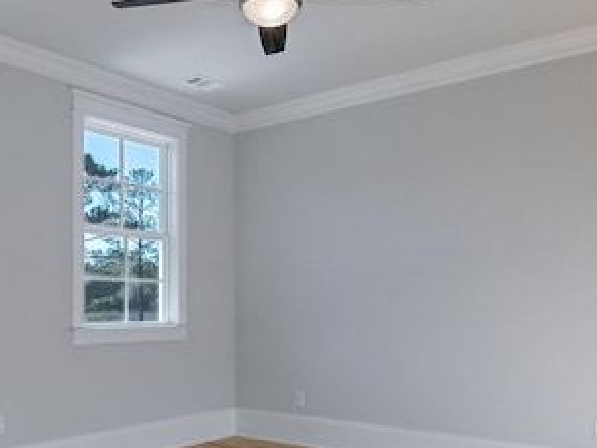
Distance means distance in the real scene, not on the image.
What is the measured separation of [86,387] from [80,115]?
6.24 feet

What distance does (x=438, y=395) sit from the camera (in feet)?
15.6

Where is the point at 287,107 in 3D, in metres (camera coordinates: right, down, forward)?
(-0.11, -0.94, 5.67)

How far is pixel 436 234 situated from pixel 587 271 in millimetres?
1012

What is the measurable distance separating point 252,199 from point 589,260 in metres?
2.71

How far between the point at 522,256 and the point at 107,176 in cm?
295

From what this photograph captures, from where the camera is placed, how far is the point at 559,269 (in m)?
4.44

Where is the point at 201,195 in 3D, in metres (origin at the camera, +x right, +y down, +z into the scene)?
(-0.83, -0.23, 5.67)

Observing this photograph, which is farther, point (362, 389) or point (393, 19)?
point (362, 389)

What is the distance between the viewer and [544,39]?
4525 millimetres

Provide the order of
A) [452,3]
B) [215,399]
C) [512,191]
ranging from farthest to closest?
[215,399] > [512,191] > [452,3]

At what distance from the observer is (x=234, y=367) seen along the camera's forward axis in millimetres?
5798

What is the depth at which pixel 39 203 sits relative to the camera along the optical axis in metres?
4.31

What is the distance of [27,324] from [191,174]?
197cm

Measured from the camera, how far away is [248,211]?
5.91 m

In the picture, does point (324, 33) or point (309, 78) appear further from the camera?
point (309, 78)

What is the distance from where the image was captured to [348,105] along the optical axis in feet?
17.7

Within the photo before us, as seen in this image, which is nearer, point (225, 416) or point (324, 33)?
point (324, 33)

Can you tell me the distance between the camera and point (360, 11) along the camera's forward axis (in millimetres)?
3919

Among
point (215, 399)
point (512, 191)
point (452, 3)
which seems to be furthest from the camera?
point (215, 399)

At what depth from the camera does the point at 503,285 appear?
4621 mm

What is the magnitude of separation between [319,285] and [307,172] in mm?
929

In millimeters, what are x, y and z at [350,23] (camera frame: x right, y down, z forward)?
(283, -1147, 4082)
